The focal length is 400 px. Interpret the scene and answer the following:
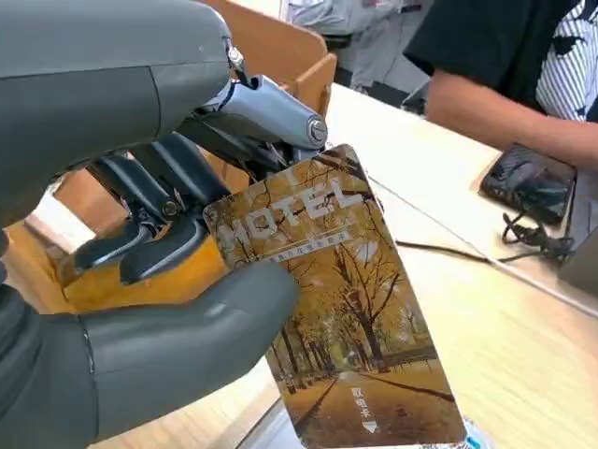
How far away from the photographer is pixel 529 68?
1.729 feet

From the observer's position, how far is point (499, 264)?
1.059 ft

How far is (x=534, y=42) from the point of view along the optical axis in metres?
0.512

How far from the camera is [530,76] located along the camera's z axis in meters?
0.529

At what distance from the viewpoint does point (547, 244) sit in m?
0.343

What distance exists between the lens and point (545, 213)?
372 millimetres

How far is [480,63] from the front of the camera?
0.525 meters
